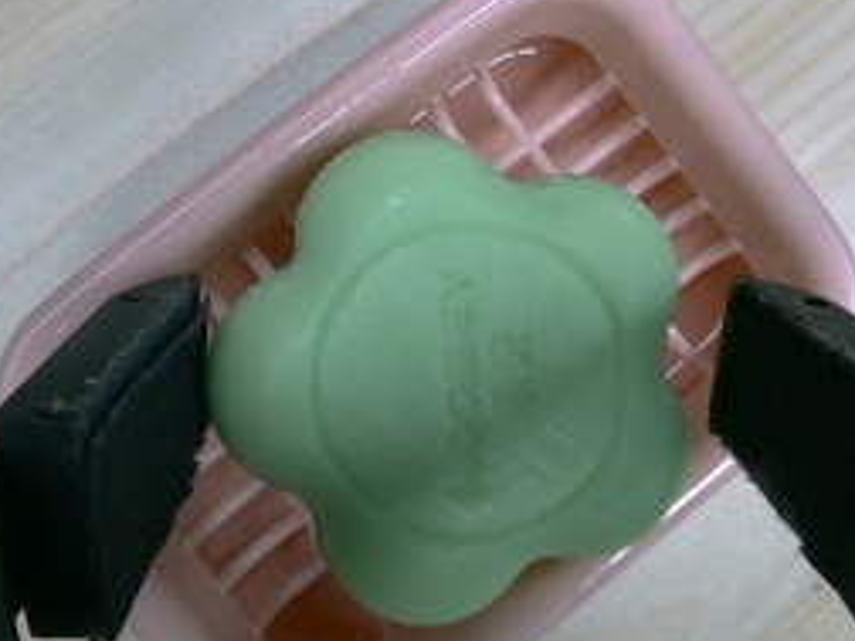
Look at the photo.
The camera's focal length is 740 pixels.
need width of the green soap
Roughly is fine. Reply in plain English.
Width-wise, the green soap comes in at 54 millimeters.

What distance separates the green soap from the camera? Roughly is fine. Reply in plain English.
From the look of it, the green soap is 87 millimeters from the camera.

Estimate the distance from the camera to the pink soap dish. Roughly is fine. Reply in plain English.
The scene depth at the pink soap dish is 125 millimeters.

